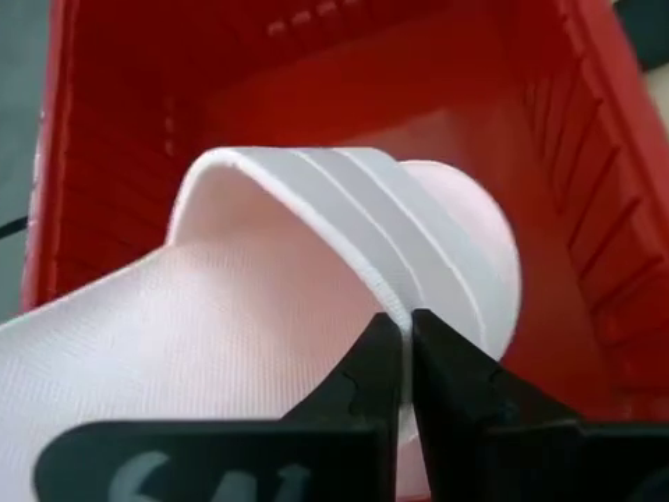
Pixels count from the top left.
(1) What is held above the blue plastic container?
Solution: The container is red, not blue.
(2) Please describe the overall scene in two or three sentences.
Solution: A dark gripper is pinching the edge of a pale, soft-looking item with a curved strap, which resembles a slip-on sandal. The item is held over a red plastic container with ribbed sides. Parts of a greyish surface are visible outside the container.
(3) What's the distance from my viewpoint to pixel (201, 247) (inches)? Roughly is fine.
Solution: 6 inches.
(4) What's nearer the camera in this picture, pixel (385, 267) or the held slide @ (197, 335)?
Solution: Pixel (385, 267).
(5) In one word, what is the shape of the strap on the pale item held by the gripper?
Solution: Curved
